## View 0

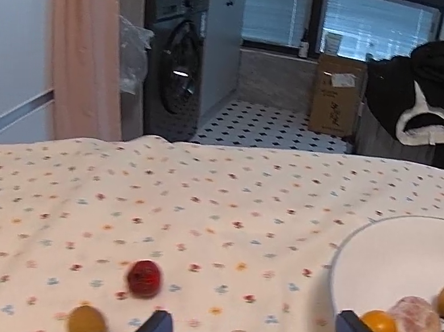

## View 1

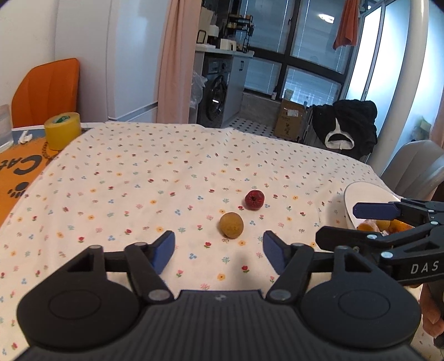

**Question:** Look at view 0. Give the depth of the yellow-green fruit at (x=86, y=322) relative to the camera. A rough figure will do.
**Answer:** 225 millimetres

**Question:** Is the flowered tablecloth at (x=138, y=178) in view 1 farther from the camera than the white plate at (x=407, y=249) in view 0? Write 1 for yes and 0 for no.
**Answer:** 0

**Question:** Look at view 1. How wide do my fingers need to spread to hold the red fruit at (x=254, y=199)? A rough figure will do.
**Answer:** 25 millimetres

